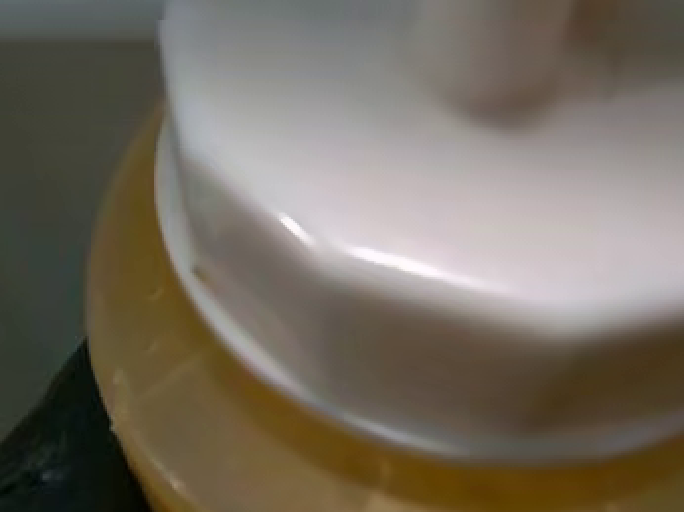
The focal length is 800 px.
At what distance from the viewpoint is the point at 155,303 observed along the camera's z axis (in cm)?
6.1

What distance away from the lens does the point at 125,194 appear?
6.4 centimetres

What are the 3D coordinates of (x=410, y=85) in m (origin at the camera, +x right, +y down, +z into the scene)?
(0.005, -0.012, 0.055)

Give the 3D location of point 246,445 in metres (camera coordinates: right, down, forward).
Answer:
(-0.007, 0.014, 0.057)

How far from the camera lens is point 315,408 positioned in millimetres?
55

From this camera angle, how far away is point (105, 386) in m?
0.061

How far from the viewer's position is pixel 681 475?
0.058 meters

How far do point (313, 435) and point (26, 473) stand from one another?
0.022m

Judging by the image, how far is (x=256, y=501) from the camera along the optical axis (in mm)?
56

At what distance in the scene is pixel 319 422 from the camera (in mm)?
55

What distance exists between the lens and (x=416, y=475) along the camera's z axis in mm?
56

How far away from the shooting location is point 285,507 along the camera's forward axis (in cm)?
5.5

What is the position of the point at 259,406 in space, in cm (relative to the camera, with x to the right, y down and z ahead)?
(-0.6, 1.1, 5.7)
